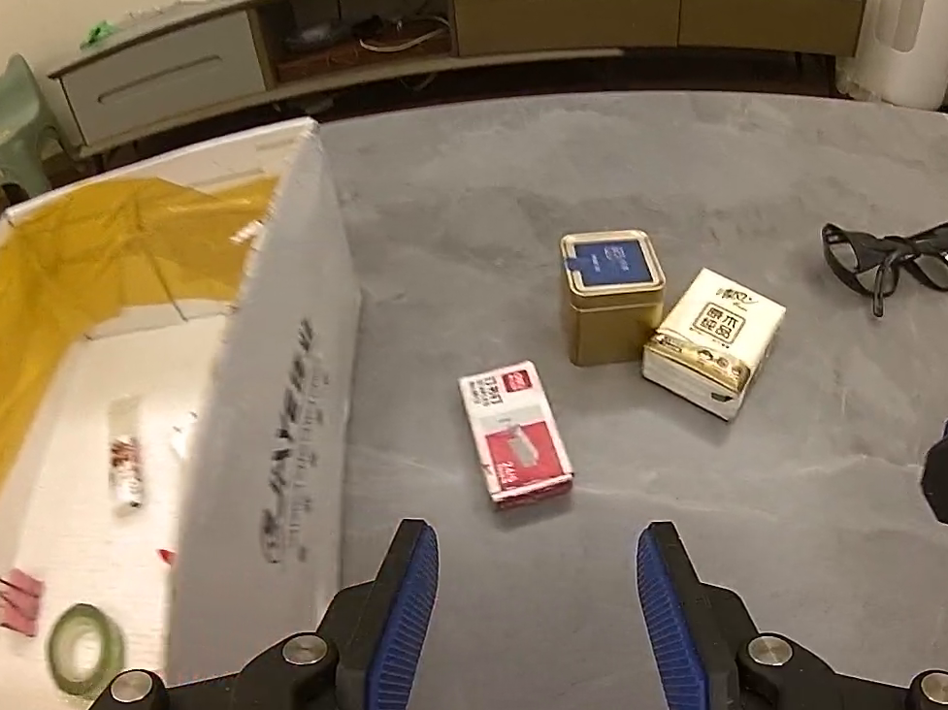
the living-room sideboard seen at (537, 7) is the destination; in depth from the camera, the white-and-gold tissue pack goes farther
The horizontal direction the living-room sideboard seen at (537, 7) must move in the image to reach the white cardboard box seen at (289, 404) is left.
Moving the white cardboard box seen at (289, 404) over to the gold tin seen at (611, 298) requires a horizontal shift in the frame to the right.
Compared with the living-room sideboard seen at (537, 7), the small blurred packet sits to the left in the photo.
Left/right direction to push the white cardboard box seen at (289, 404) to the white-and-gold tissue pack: right.
